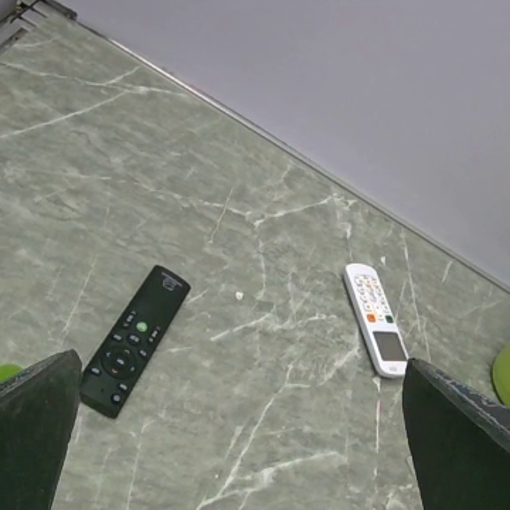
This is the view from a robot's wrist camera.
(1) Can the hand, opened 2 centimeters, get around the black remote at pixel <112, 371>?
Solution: No.
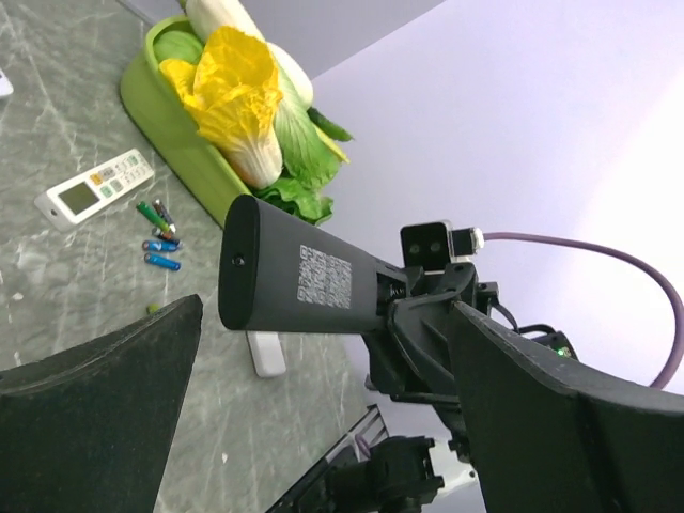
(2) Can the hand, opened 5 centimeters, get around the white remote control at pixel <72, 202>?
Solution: Yes.
